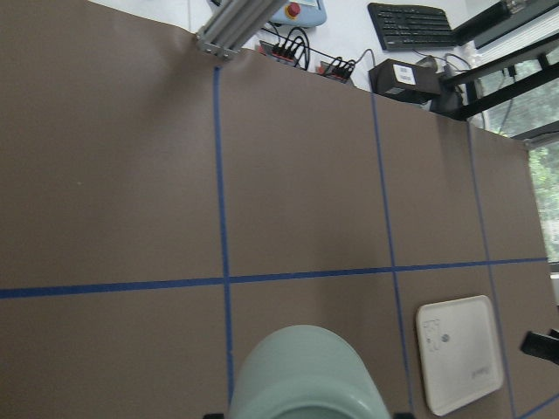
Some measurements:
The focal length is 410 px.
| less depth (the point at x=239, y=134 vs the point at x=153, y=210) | point at x=153, y=210 |
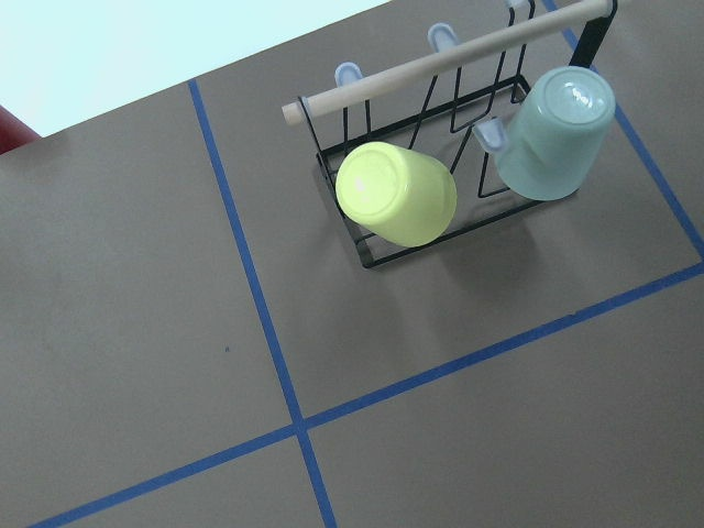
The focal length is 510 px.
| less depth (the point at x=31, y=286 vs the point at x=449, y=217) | point at x=449, y=217 |
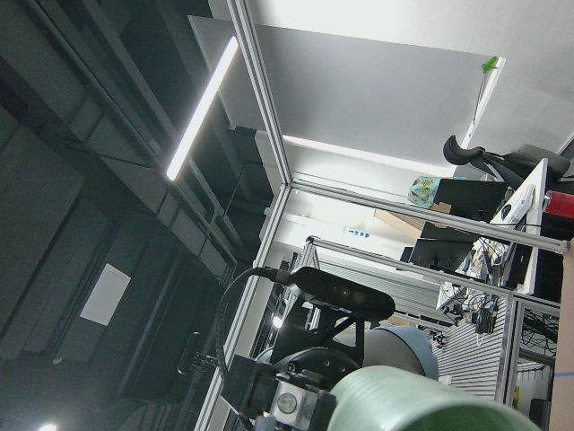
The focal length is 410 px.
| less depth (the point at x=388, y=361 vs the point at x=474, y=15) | point at x=388, y=361 |
